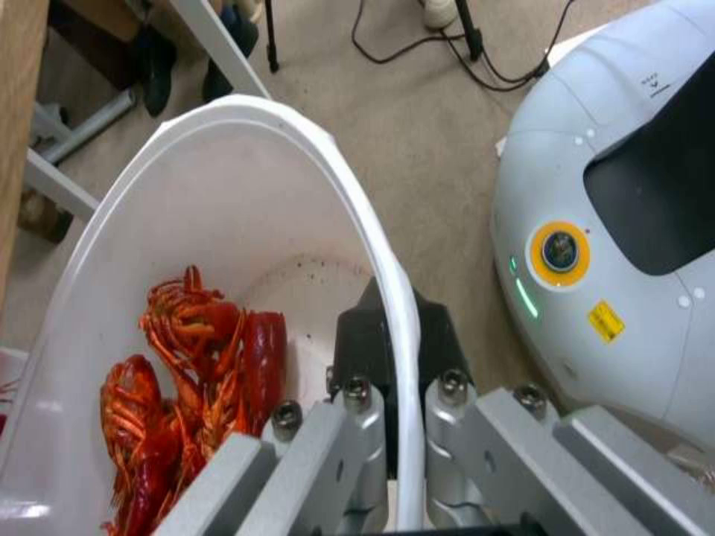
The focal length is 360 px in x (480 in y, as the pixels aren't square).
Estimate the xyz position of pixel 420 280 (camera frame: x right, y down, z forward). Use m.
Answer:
(0.158, 0.024, 0.914)

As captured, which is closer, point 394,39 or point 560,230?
point 560,230

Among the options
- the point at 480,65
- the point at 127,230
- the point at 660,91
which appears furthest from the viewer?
the point at 480,65

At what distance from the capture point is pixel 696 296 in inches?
19.42

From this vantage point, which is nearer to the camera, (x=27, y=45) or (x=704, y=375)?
(x=27, y=45)

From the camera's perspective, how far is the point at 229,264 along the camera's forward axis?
10.10 inches

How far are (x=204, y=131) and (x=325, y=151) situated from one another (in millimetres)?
86

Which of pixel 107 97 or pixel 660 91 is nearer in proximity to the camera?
pixel 660 91

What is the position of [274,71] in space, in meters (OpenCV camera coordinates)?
(-0.312, -0.550, 1.341)

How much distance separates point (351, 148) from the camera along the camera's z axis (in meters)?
1.108

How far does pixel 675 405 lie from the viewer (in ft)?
1.617

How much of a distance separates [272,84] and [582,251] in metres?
1.122

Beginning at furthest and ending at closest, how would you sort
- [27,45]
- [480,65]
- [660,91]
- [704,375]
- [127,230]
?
[480,65] > [660,91] > [704,375] > [127,230] > [27,45]

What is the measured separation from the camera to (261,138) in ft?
0.634

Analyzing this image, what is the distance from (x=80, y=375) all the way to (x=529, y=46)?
1.163 meters

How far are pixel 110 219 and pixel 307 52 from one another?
1227 millimetres

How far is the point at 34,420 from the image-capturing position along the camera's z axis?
8.47 inches

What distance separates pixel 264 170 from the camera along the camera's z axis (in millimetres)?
208

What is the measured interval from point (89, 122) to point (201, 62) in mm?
553

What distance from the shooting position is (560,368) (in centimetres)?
60.1

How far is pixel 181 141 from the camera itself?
207 millimetres

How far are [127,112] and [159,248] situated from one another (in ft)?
5.488

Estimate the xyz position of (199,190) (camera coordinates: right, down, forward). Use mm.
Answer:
(-100, -37, 227)
